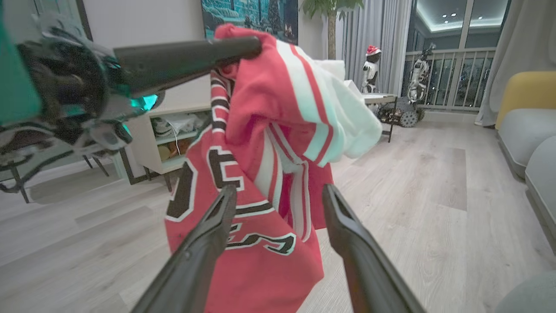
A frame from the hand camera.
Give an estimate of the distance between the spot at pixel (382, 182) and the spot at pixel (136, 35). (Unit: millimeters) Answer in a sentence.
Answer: From the spot at pixel (382, 182) to the spot at pixel (136, 35) it is 1895 mm.
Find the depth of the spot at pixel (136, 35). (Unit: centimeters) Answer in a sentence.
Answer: The distance from the camera to the spot at pixel (136, 35) is 142 cm.
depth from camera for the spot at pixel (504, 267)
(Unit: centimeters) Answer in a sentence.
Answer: The depth of the spot at pixel (504, 267) is 74 cm.
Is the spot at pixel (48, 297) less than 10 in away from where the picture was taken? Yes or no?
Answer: no
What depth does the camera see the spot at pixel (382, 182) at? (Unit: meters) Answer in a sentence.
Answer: The distance between the lens and the spot at pixel (382, 182) is 1.40 m.
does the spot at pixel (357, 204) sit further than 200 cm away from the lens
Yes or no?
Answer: no
